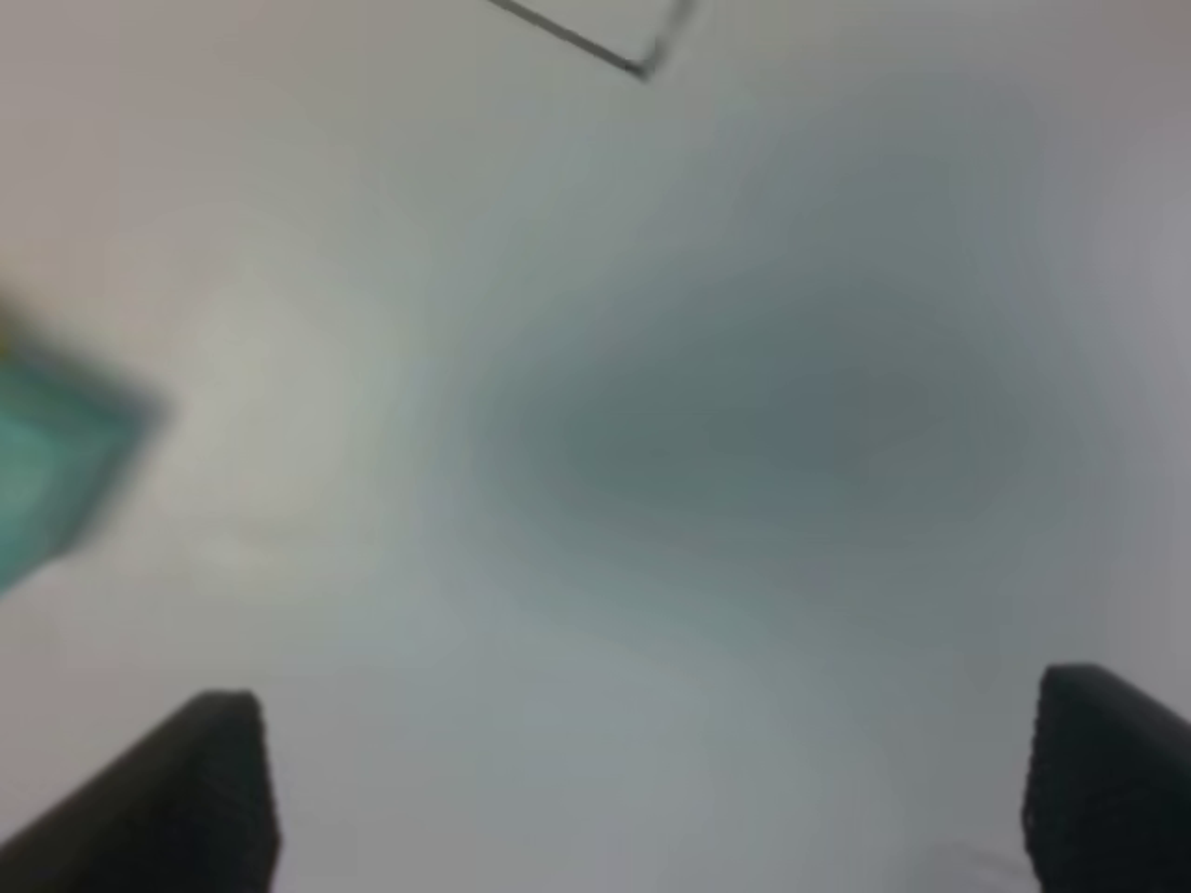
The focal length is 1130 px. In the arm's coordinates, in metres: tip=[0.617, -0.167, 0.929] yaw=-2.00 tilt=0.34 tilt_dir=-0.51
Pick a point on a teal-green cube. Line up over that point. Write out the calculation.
Teal-green cube: at (67, 438)
Spot straight below the gripper: (567, 529)
Gap right in the image ≈ -0.109 m
Gap up in the image ≈ 0.023 m
Image right, in the arm's axes = (cos(yaw), sin(yaw)) = (cos(-2.00), sin(-2.00)) = (-0.416, -0.909)
Image up, in the arm's axes = (-sin(yaw), cos(yaw)) = (0.909, -0.416)
Move = gap right · image right + gap up · image up = -0.109 · (-0.416, -0.909) + 0.023 · (0.909, -0.416) = (0.066, 0.090) m
Goal = tip + move = (0.617, -0.167) + (0.066, 0.090) = (0.683, -0.077) m
Distance to move = √(0.066² + 0.090²) = 0.112 m
Lined up to begin with (within 0.02 m)? 0.112 ≥ 0.02, so no
